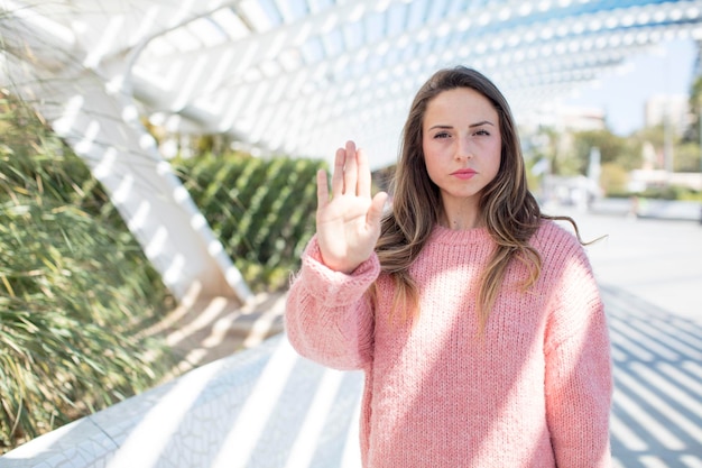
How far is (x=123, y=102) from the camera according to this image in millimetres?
5469

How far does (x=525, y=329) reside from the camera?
129cm

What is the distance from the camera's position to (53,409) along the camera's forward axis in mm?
2146

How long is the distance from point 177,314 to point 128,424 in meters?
4.78

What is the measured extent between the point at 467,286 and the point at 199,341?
14.6 ft

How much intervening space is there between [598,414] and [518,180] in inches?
19.3

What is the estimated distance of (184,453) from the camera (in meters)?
1.98

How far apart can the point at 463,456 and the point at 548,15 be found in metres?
10.1

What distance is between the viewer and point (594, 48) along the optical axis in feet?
43.0

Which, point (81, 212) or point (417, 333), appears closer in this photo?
point (417, 333)

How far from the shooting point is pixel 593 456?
4.16 ft

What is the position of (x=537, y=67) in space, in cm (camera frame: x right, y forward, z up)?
(415, 1518, 369)

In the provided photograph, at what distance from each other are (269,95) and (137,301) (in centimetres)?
759

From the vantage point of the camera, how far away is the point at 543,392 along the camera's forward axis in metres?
1.31

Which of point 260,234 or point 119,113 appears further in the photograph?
point 260,234

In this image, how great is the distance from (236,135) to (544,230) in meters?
10.4

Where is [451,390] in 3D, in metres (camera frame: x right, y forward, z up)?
(0.19, 1.29, -0.30)

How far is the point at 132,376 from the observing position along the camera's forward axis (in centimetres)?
247

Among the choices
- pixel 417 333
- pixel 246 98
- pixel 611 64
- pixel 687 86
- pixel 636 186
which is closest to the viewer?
pixel 417 333

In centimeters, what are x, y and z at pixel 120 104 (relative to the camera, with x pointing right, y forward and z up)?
(-187, 554, 105)

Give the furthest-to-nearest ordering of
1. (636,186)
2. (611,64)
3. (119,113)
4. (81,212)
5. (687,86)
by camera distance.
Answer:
1. (636,186)
2. (687,86)
3. (611,64)
4. (119,113)
5. (81,212)

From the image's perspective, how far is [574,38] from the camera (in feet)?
39.4
